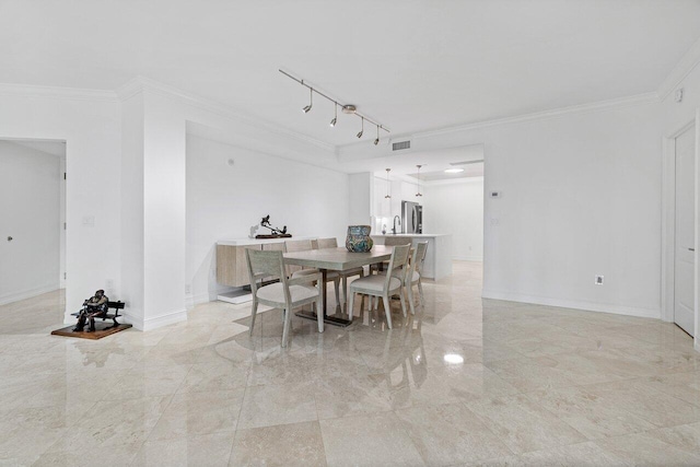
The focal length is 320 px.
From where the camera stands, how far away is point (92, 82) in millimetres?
3184

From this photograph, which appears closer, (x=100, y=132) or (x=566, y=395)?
(x=566, y=395)

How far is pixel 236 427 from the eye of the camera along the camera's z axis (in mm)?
1662

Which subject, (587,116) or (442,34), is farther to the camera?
(587,116)

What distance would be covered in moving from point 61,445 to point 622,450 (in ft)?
8.73

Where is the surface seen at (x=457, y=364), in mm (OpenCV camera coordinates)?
(807, 983, 2377)

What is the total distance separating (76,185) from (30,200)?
2.28 metres

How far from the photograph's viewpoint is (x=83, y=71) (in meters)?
2.97

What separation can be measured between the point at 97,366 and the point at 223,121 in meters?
2.88

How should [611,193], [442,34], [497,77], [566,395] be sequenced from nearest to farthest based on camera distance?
[566,395], [442,34], [497,77], [611,193]

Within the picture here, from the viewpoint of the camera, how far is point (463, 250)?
31.4ft

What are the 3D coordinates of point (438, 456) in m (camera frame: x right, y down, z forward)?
(0.40, 1.02, 1.45)

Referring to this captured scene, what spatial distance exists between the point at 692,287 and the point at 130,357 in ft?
16.3

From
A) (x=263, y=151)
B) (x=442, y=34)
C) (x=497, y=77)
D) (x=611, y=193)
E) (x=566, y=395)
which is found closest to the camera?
(x=566, y=395)

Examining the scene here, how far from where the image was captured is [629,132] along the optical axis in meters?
3.67

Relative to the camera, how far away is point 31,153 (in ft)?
15.5

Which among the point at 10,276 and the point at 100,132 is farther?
the point at 10,276

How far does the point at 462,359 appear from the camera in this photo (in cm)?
248

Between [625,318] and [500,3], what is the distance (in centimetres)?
353

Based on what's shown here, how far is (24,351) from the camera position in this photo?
2.66 metres

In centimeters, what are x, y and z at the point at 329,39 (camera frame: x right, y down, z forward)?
(-16, -152, 250)

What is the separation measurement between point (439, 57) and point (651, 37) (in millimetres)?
1601

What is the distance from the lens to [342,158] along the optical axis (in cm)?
606
